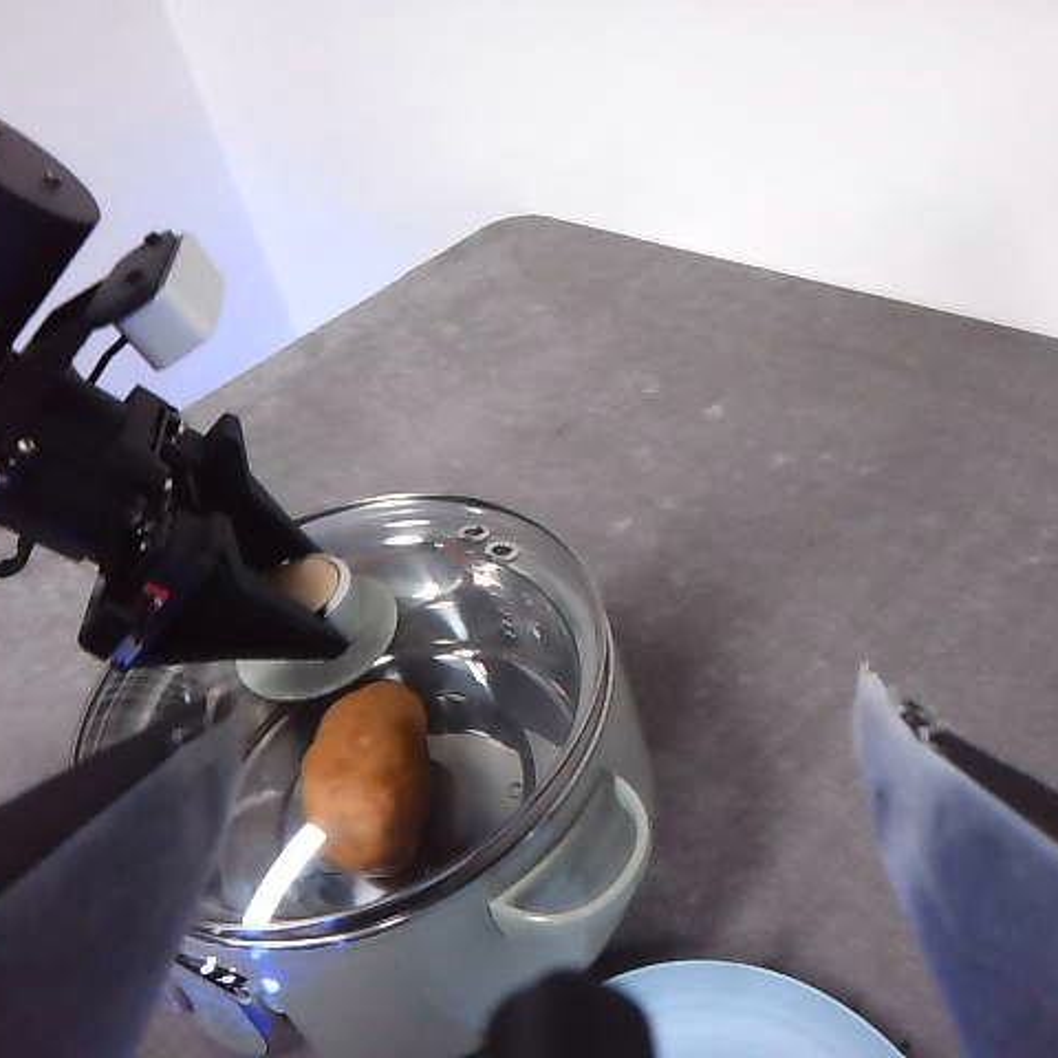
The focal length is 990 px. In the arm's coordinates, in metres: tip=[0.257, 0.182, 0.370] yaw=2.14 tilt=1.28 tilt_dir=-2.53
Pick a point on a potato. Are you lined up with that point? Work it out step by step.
Potato: pixel (369, 774)
Where the gripper would land, going straight down: (607, 1044)
Offset right in the image: about -0.112 m
Offset up in the image: about 0.193 m
Image right, in the arm's axes = (cos(yaw), sin(yaw)) = (cos(2.14), sin(2.14)) = (-0.539, 0.842)
Image up, in the arm's axes = (-sin(yaw), cos(yaw)) = (-0.842, -0.539)
Move = offset right * image right + offset up * image up = -0.112 * (-0.539, 0.842) + 0.193 * (-0.842, -0.539) = (-0.102, -0.198) m
New position = tip + move = (0.257, 0.182) + (-0.102, -0.198) = (0.155, -0.016) m
Distance to move = sqrt((-0.102)^2 + (-0.198)^2) = 0.223 m
Lined up (within 0.02 m)? 0.223 >= 0.02, so no
